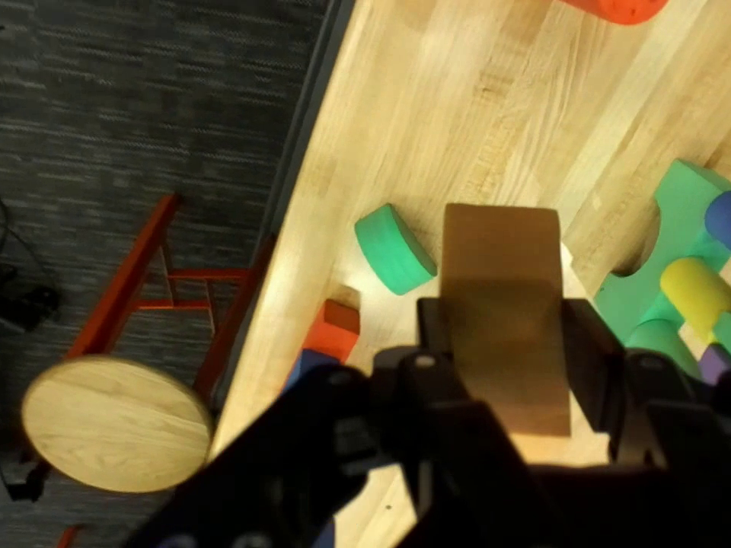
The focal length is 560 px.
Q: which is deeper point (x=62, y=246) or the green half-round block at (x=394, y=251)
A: point (x=62, y=246)
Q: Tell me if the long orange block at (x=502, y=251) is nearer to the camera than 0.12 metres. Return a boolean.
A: false
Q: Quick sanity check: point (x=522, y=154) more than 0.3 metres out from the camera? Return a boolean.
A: true
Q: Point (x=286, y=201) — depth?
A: 1.525 metres
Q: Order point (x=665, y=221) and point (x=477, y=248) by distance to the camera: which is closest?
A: point (x=477, y=248)
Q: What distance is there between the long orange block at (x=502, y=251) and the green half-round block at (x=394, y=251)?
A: 0.282 metres
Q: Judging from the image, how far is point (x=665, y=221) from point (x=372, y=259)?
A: 0.246 metres
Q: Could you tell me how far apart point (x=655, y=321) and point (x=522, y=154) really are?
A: 0.175 metres
